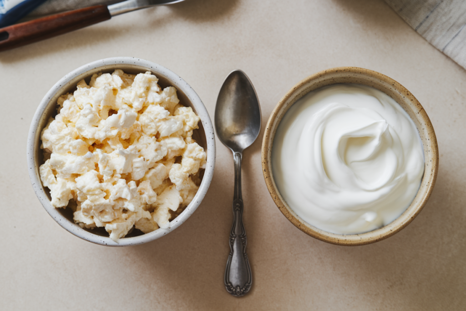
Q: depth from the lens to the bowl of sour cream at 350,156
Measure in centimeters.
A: 26.8
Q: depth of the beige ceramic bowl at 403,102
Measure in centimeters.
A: 27.3
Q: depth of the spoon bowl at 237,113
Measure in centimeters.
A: 32.3
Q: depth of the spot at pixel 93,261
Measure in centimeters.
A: 32.4
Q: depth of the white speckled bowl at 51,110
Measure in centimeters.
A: 27.4
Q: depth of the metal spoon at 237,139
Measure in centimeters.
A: 32.2
